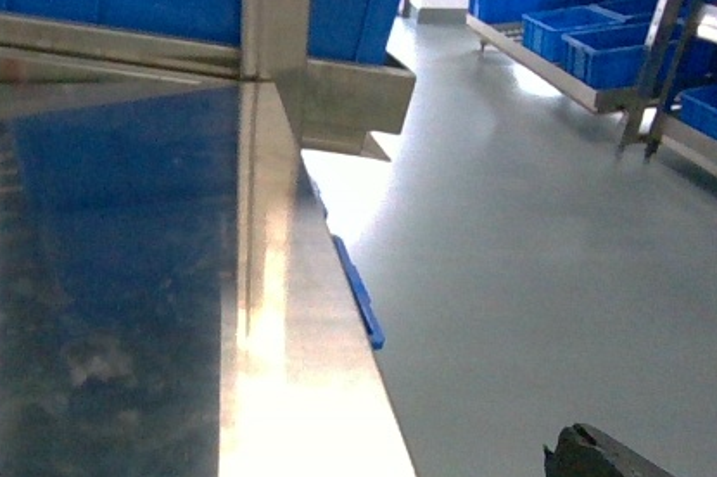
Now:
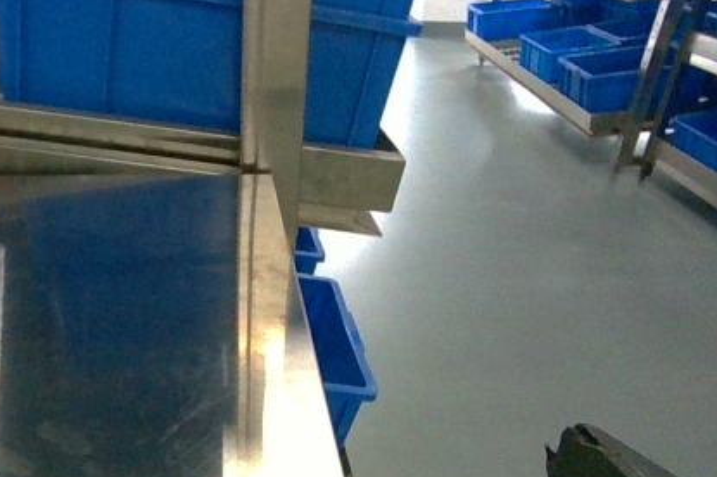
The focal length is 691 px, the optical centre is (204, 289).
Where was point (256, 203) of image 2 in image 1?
[258, 105]
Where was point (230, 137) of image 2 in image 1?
[230, 49]
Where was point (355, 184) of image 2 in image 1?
[362, 101]
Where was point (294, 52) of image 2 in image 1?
out of view
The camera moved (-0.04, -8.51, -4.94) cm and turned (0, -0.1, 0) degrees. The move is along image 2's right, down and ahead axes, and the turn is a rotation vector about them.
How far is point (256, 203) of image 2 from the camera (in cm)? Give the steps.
In image 1: (258, 105)
Lens distortion: small
Corrected for the turn = (258, 105) rotated by (0, 0.1, 0) degrees = (259, 105)
Shift in y = 105 - 203 = -98 px
Pixels from centre = 105 - 289 = -184 px
Depth = (focal length * move down - pixels from centre * move ahead) / shift = (691 * (-8.51) - (-184) * (-4.94)) / (-98) = (-5880.41 - 908.96) / (-98) = -6789.37 / (-98) = 69.3 cm
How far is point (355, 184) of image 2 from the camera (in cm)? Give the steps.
In image 1: (362, 101)
Lens distortion: small
Corrected for the turn = (362, 101) rotated by (0, 0.1, 0) degrees = (363, 101)
Shift in y = 101 - 184 = -83 px
Pixels from centre = 101 - 289 = -188 px
Depth = (focal length * move down - pixels from centre * move ahead) / shift = (691 * (-8.51) - (-188) * (-4.94)) / (-83) = (-5880.41 - 928.72) / (-83) = -6809.13 / (-83) = 82.0 cm
